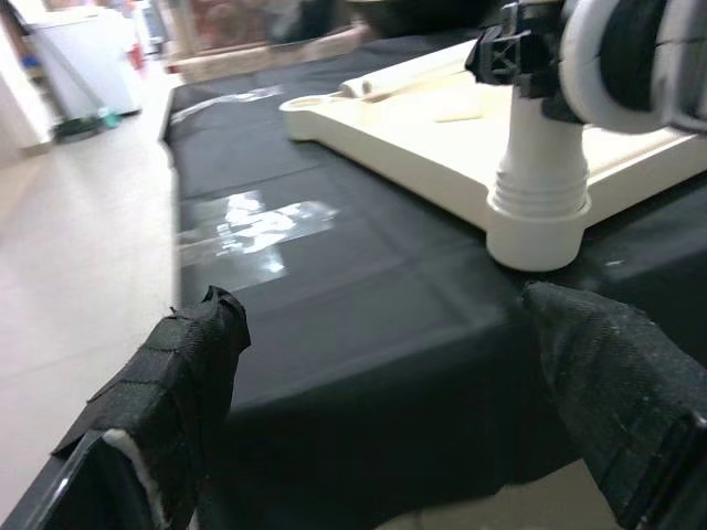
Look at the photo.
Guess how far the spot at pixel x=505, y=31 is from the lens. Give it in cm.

19.7 cm, roughly.

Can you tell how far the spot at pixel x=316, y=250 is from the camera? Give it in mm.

329 mm.

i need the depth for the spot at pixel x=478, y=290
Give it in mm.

270 mm, roughly.

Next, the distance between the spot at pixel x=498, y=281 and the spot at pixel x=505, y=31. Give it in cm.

My estimate is 13.8 cm.

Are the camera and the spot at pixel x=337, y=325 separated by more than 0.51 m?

no

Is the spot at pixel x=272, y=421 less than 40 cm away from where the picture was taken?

yes

